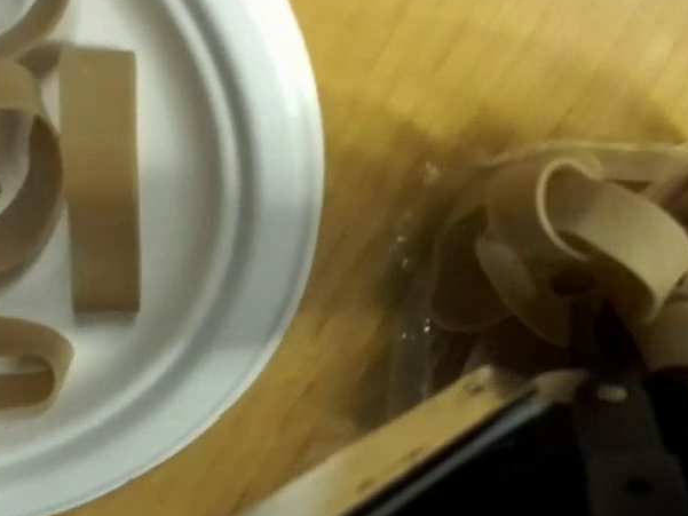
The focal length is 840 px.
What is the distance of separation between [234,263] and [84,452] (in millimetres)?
61

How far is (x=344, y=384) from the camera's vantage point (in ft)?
0.710

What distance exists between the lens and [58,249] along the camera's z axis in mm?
188

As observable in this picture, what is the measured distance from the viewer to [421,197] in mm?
196

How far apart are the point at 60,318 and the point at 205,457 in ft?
0.173

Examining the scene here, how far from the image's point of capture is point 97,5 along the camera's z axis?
0.165m

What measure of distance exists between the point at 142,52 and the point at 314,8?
0.113 ft

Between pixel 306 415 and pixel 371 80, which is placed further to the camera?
pixel 306 415

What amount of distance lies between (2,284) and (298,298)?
60 mm

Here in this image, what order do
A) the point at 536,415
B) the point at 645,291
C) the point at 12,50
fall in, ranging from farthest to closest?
1. the point at 12,50
2. the point at 645,291
3. the point at 536,415

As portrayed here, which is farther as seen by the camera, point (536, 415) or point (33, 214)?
point (33, 214)

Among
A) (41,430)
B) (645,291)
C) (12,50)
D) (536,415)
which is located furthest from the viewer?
(41,430)

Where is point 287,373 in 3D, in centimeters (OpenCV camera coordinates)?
(-1.3, 2.9, 21.3)

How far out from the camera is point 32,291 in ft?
0.629

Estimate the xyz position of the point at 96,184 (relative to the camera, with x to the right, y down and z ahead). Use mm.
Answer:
(-48, -14, 178)

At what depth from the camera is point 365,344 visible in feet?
0.695

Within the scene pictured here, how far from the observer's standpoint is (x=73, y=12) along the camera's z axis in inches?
6.52

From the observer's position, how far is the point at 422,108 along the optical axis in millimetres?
186

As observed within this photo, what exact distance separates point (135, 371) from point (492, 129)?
98 mm

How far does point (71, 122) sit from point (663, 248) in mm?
114

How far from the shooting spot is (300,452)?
0.224 m

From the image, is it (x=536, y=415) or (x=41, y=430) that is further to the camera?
(x=41, y=430)

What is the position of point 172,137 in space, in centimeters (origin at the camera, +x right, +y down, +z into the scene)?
(-3.4, -2.4, 18.0)
